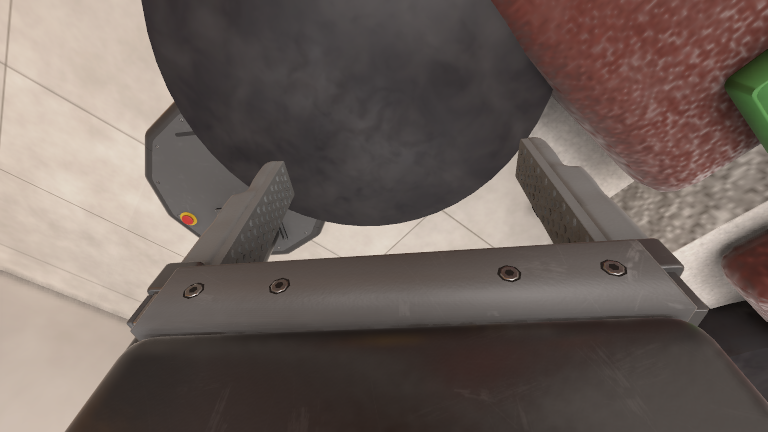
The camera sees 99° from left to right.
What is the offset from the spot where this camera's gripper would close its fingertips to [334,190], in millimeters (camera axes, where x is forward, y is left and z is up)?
(234, 67, 7)

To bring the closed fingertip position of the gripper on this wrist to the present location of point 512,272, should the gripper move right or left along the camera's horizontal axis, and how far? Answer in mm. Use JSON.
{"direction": "right", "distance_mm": 19}

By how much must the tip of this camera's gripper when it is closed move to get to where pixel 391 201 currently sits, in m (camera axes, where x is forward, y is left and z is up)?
(0.245, -0.002, -0.006)

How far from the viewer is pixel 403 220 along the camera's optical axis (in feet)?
1.431

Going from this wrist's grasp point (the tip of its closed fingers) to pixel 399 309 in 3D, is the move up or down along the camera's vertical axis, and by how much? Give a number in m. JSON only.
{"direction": "down", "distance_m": 0.042}

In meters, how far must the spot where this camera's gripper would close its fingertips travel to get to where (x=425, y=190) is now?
0.238

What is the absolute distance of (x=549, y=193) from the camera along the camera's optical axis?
12.1 cm

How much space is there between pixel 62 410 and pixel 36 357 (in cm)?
26.2

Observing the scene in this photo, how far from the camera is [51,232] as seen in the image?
1.393 meters

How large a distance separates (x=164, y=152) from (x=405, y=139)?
2.603 ft

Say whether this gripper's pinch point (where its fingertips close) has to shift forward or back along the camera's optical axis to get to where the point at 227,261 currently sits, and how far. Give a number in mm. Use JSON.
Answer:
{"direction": "back", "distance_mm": 54}

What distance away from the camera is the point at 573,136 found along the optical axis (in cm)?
44.4

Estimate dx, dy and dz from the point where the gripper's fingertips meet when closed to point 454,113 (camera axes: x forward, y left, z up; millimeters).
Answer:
(166, -62, 78)

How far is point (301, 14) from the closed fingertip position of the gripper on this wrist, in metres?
0.200

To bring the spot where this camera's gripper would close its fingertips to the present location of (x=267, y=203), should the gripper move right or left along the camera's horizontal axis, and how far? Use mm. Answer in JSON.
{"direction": "left", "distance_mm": 57}

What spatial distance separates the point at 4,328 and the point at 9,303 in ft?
0.390

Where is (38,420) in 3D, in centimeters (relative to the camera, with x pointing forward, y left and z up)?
(132.7, 138.4, -81.9)

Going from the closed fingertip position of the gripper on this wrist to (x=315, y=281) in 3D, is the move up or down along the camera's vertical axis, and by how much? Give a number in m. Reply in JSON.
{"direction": "down", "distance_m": 0.038}

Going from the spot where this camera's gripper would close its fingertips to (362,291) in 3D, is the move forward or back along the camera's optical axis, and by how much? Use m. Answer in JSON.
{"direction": "back", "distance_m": 0.091}

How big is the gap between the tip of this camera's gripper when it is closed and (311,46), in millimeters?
194
